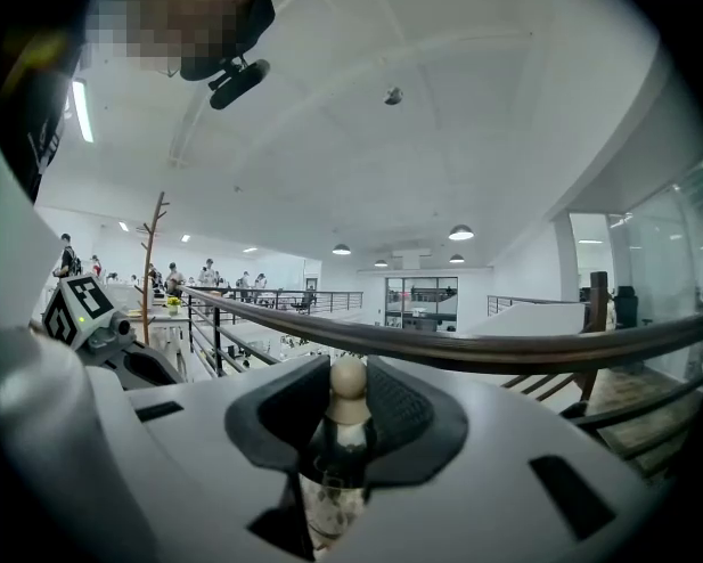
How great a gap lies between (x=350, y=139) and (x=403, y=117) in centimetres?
95.8

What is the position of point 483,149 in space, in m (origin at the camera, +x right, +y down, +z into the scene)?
(2.287, -2.245, 2.051)

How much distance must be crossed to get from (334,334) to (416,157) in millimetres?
3483

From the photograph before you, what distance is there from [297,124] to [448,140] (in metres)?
2.478

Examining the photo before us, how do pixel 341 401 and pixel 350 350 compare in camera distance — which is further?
pixel 350 350

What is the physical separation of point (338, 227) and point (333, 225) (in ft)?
0.692

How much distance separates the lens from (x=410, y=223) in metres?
4.905

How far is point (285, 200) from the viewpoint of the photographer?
3.998 meters

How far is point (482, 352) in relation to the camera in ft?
0.972

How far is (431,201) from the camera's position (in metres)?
3.748

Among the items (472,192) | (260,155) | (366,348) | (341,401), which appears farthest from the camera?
(472,192)

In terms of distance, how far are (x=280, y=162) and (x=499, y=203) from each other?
16.258 feet

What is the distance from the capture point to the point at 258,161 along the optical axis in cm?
269.5

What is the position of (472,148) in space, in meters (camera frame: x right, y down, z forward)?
(2.088, -2.267, 2.120)

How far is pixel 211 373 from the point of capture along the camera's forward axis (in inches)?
51.28

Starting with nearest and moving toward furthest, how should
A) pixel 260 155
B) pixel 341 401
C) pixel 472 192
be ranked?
1. pixel 341 401
2. pixel 260 155
3. pixel 472 192

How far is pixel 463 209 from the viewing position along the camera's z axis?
375.9cm

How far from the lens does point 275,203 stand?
12.741 feet

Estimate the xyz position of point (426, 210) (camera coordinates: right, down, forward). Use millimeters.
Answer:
(1992, -1873, 4119)

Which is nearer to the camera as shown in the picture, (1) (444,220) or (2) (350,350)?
(2) (350,350)

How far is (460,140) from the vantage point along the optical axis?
6.732ft

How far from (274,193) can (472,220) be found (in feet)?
17.530

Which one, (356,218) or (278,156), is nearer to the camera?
(278,156)
